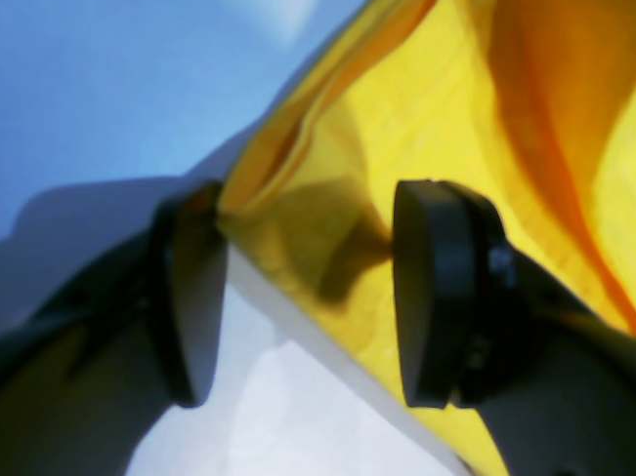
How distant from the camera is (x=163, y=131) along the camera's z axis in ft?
0.365

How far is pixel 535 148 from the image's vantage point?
6.17 inches

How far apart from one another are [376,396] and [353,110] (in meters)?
0.075

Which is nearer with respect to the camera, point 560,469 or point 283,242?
point 560,469

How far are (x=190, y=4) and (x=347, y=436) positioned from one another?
110 millimetres

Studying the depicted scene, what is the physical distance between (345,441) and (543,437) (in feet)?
0.236

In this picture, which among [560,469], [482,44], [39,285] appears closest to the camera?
[560,469]

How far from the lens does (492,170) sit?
0.150m

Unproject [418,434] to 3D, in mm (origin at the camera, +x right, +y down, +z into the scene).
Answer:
(29, 56, 150)

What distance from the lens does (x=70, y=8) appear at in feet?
0.332

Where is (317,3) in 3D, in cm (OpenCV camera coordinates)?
(0.0, -5.5, 12.6)

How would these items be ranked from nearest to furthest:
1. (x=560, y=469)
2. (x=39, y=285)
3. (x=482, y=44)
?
(x=560, y=469) → (x=39, y=285) → (x=482, y=44)

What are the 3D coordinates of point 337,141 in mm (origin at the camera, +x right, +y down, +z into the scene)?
(5, -23, 125)

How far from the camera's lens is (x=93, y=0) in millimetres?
103

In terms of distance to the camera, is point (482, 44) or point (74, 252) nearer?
point (74, 252)

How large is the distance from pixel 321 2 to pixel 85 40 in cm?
5.5

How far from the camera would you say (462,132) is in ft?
0.471

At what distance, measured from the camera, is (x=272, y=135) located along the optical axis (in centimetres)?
12.1

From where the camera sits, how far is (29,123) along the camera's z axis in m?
0.099

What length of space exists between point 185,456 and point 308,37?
10.1 cm

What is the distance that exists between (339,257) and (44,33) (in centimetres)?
7.6

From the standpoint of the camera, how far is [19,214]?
99 millimetres

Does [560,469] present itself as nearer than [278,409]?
Yes
